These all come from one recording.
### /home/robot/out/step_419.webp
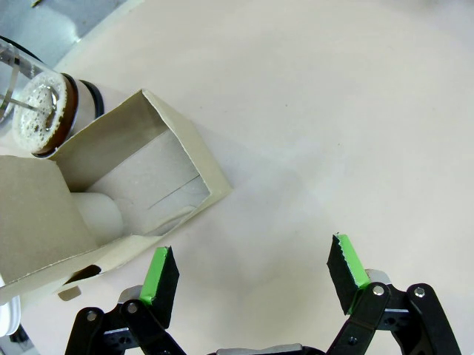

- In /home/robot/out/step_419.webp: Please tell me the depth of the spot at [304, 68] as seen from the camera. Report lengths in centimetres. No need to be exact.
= 24
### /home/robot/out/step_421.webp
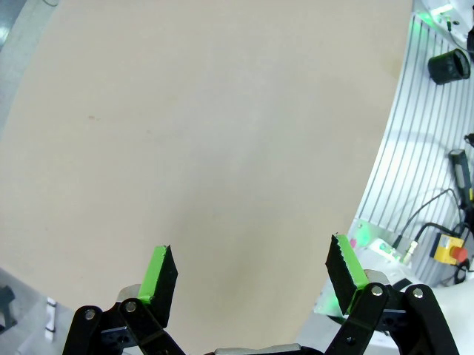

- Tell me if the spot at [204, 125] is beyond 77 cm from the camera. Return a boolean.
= False
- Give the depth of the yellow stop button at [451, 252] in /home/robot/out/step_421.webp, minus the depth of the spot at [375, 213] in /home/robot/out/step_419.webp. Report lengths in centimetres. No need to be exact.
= 32
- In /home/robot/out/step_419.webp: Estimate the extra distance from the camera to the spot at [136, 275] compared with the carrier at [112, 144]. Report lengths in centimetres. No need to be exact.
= 3
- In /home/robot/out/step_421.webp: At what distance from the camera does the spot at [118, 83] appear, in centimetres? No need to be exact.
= 35
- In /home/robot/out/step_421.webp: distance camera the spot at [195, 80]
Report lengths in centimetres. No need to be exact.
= 36
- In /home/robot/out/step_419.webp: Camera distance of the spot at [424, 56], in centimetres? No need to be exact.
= 22
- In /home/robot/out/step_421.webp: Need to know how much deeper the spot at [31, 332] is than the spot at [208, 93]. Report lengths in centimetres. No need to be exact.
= 95
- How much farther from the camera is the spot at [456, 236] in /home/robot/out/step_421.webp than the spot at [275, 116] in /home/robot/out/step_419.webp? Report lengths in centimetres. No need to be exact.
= 36
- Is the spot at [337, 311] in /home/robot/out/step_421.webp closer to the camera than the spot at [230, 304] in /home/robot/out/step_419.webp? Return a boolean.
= False
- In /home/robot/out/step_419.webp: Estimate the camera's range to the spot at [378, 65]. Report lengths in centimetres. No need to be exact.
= 23
